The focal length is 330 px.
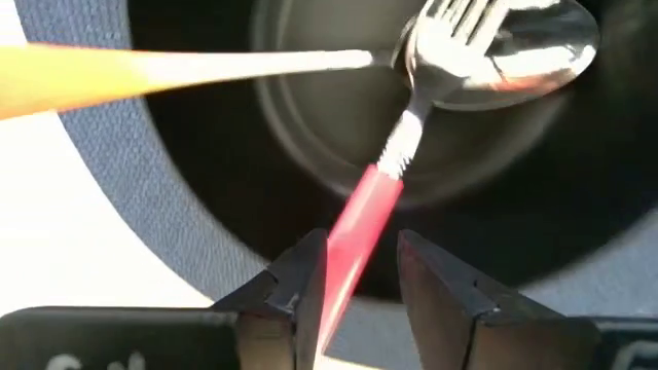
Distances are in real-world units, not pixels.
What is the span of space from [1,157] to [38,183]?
27 mm

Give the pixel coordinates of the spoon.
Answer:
(206,71)

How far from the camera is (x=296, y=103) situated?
0.15 metres

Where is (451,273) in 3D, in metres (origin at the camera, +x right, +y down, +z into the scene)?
(0.027, 0.019, 0.074)

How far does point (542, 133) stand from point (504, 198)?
2.9 cm

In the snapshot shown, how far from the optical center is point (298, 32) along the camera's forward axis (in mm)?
141

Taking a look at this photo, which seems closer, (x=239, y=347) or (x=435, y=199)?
(x=239, y=347)

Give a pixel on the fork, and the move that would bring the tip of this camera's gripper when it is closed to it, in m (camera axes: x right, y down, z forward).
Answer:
(356, 230), offset (-0.003, -0.006, -0.010)

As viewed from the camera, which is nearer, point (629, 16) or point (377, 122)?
point (629, 16)

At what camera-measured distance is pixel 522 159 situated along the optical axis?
134mm

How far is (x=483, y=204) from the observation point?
139 millimetres

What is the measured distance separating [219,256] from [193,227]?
23 mm

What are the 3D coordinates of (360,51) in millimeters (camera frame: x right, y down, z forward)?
(12, -57, 140)

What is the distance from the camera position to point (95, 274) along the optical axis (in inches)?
9.29

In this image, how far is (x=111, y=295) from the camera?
241 mm

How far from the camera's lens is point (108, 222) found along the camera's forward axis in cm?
21.4

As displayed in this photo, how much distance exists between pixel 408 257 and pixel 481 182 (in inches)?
2.61

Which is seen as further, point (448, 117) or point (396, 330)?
point (396, 330)

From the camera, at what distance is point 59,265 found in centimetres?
24.0
